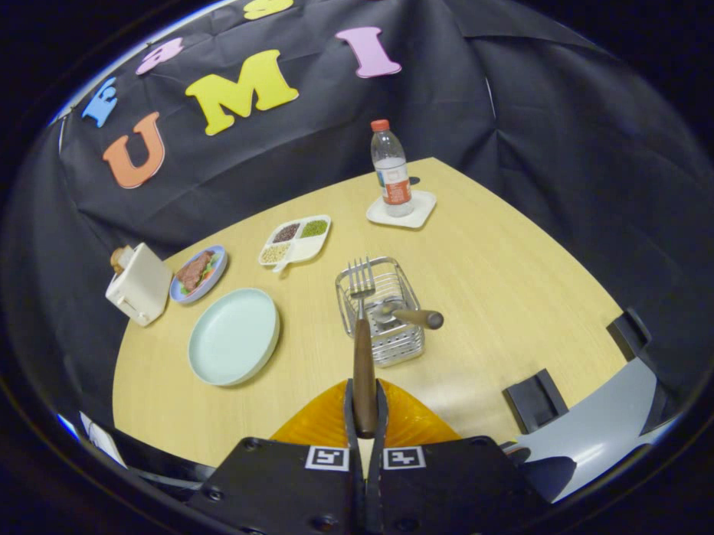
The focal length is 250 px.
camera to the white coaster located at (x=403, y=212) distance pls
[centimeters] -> 47.4
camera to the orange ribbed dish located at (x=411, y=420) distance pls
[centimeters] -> 8.5
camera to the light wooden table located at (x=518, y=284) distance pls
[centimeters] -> 28.9
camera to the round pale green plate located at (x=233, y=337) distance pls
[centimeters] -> 37.4
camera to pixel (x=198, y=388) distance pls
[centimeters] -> 30.5
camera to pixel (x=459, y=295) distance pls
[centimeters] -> 31.3
